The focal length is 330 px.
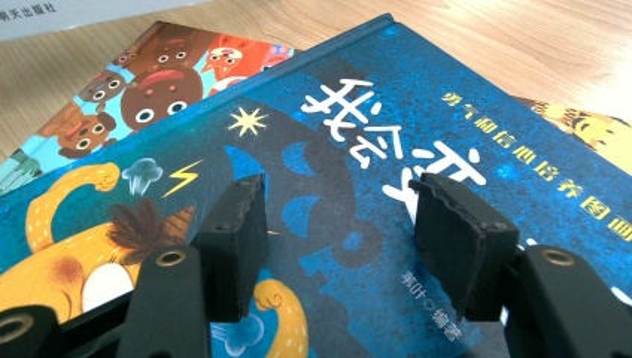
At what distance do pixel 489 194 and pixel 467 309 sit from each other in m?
0.057

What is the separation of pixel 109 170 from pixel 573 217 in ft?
0.567

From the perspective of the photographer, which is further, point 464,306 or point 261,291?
point 261,291

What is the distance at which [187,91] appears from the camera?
16.5 cm

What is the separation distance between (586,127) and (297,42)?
164 mm

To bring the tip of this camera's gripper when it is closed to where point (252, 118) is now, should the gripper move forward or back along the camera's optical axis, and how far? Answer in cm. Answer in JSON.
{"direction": "forward", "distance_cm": 2.8}

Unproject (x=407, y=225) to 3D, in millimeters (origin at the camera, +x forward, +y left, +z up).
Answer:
(110, -31, -16)

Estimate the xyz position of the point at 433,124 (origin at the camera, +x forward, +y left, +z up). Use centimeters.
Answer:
(13.3, -4.8, 2.2)

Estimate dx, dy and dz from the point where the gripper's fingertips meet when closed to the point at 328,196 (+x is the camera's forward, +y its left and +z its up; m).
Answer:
(0.006, 0.004, 0.000)

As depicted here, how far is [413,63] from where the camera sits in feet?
0.505

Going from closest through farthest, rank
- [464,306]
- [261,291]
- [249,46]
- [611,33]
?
[464,306], [261,291], [249,46], [611,33]

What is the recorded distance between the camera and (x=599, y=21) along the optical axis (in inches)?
8.26

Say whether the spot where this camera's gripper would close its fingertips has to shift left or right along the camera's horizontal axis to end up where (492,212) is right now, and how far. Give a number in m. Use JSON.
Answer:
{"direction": "right", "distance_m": 0.030}

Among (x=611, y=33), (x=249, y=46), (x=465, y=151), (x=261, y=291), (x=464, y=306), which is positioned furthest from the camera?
(x=611, y=33)

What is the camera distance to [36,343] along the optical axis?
48mm

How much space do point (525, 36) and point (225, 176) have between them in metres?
0.208

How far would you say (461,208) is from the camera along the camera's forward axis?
0.242 feet

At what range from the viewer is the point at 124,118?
0.518ft

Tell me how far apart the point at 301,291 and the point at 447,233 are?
4.8 centimetres

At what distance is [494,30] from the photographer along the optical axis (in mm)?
211

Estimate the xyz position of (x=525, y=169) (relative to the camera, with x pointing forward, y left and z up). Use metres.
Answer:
(0.120, -0.078, 0.003)

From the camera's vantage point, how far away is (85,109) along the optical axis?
0.163 m

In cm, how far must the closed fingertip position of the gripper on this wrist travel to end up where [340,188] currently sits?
0.8

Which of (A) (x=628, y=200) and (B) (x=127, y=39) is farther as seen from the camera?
(B) (x=127, y=39)

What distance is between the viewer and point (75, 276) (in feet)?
0.353

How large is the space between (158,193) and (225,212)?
65 mm
